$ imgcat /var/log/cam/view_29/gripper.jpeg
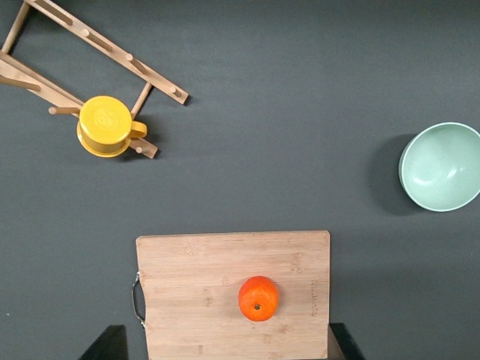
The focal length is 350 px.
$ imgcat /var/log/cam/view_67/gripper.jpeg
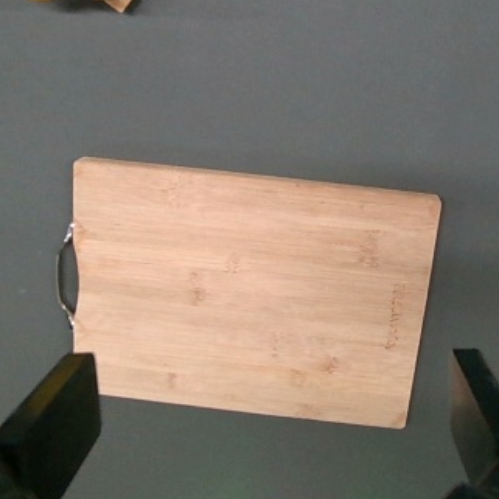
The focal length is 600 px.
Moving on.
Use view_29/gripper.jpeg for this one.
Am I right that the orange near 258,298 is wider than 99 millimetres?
No.
